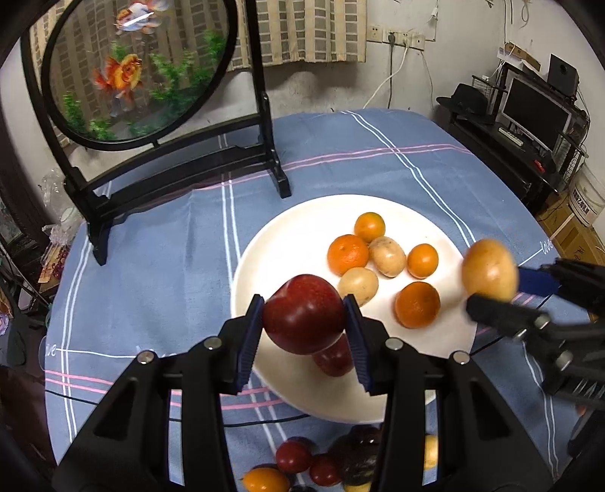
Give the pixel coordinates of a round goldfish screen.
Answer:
(136, 68)

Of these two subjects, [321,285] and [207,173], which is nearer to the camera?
[321,285]

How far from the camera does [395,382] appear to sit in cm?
5.8

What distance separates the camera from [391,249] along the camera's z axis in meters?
0.228

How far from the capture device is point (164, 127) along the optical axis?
10.25 inches

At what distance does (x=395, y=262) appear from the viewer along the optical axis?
22.7 centimetres

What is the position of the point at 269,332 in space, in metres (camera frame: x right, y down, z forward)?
(-0.016, 0.045, 0.105)

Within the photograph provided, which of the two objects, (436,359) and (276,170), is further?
(276,170)

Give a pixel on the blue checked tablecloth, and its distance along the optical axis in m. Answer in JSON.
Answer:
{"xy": [159, 265], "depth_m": 0.269}

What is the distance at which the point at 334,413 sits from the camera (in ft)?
0.473

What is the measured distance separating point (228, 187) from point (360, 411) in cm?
35.9

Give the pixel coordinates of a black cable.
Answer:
[81,400]

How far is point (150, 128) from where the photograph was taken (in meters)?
0.251

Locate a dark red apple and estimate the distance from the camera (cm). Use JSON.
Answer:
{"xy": [304, 312], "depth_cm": 9.9}

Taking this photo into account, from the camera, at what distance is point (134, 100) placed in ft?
0.686

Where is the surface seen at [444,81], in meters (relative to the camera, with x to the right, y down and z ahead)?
(0.779, -0.868, 0.869)

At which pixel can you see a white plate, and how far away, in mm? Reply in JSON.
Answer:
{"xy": [287, 235], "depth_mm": 270}

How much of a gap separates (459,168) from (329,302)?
0.415 meters

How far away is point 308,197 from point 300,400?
0.267 meters

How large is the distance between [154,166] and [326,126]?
38.4 cm

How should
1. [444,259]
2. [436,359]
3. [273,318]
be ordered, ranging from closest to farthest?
[436,359] < [273,318] < [444,259]

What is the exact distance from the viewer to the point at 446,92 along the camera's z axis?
36.34 inches
